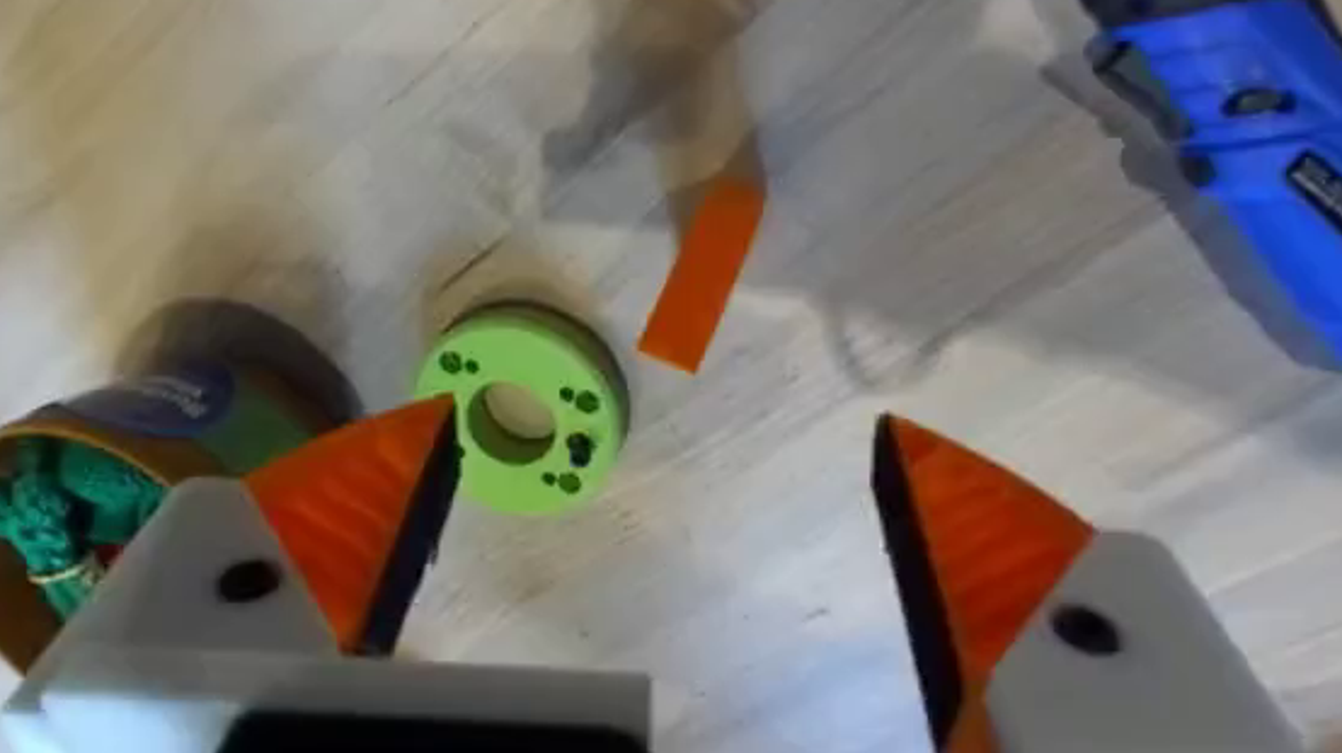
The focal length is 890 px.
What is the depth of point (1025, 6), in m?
0.279
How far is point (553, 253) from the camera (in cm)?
34.4
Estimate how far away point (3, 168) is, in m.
0.371
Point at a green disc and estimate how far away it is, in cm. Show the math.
Position in the image: (517, 345)
Edge pixels: (485, 309), (573, 503)
Size in pixels = sqrt((573 - 485)**2 + (503 - 309)**2) = 213 px
Real size ~ 8.9 cm
Depth = focal length * real size / size in pixels = 890 * 8.9 / 213 = 37.2 cm
